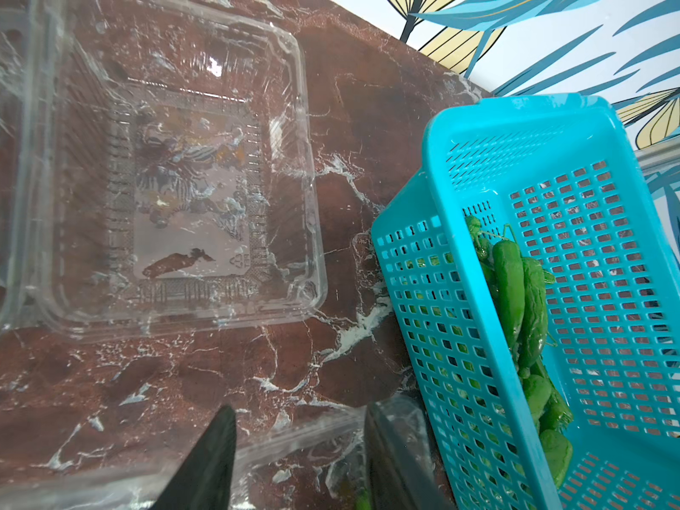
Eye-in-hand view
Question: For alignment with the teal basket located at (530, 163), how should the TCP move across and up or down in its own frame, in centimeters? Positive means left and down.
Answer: [-24.5, -3.1]

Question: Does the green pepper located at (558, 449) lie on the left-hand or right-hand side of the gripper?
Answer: right

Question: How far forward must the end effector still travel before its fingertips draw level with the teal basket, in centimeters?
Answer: 24.7

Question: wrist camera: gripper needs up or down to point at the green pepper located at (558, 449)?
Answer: down

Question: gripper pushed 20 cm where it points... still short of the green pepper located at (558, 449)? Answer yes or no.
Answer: No.

